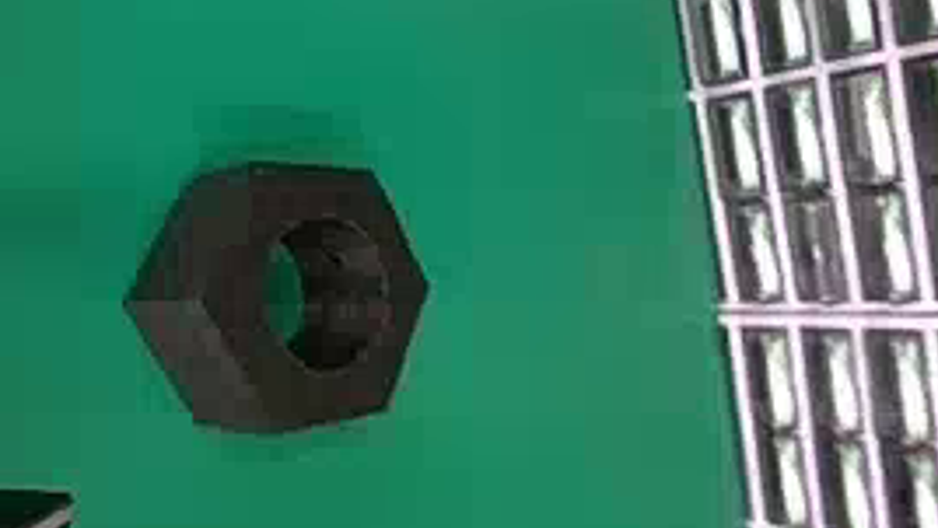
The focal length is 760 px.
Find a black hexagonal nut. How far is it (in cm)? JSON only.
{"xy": [225, 319], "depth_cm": 22.2}
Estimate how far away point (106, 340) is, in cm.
24.7
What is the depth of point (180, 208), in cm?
26.1
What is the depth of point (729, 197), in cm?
54.8
